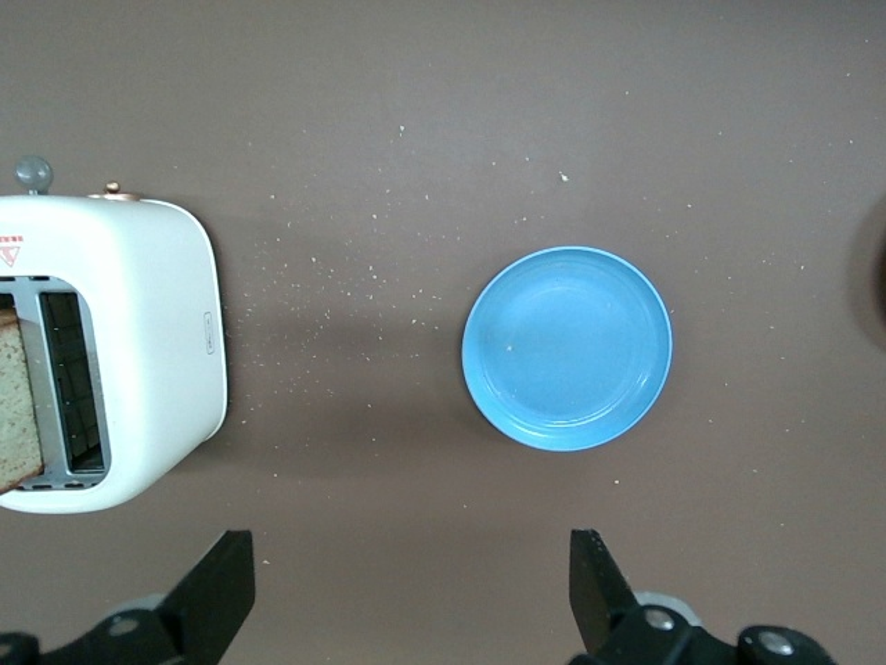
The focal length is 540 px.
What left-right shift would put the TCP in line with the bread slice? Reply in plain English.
The off-center distance of the bread slice from the gripper centerline is 27.3 cm left.
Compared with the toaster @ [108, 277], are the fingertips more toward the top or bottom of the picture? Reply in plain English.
The fingertips are nearer the bottom of the picture than the toaster @ [108, 277].
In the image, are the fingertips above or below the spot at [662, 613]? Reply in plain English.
The fingertips appear above the spot at [662, 613] in the image.
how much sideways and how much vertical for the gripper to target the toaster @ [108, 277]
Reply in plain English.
The in-plane displacement between the gripper axis and the toaster amounts to 21.1 cm left and 8.5 cm up.
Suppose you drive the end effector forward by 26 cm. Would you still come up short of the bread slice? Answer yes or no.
No.
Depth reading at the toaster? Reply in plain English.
From the lens, the toaster is about 34.7 cm away.
